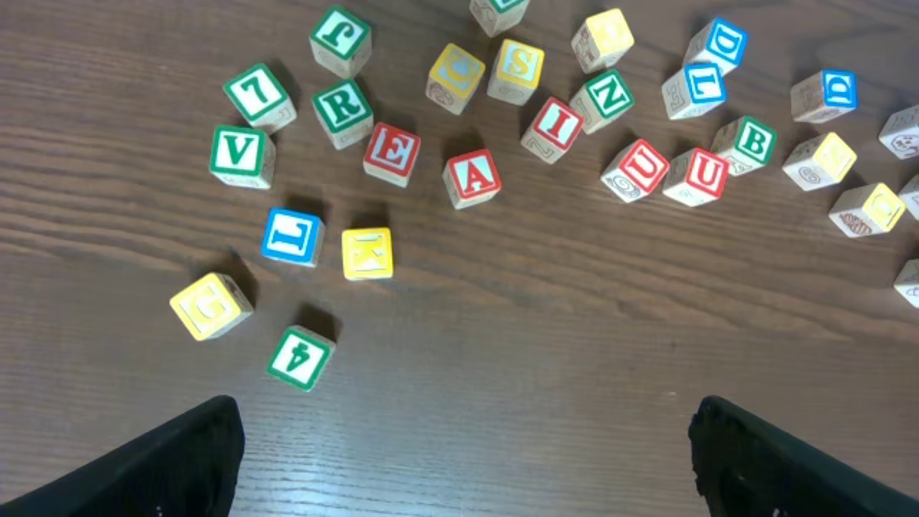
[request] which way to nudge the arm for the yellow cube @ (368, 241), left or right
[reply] I'd say left.
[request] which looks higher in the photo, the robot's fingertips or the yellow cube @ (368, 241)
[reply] In the photo, the yellow cube @ (368, 241) appears higher than the robot's fingertips.
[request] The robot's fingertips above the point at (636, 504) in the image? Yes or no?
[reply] Yes.
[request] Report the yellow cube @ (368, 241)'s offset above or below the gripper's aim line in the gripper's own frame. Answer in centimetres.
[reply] Move 5 centimetres down.
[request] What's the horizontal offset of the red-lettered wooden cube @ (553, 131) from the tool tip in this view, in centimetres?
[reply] Something like 6 centimetres to the right.
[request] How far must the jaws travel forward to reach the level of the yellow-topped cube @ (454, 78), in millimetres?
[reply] Looks like 264 millimetres.
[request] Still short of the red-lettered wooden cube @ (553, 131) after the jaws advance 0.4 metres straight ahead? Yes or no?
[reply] no
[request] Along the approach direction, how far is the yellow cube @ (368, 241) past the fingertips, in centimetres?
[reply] Close to 20 centimetres.
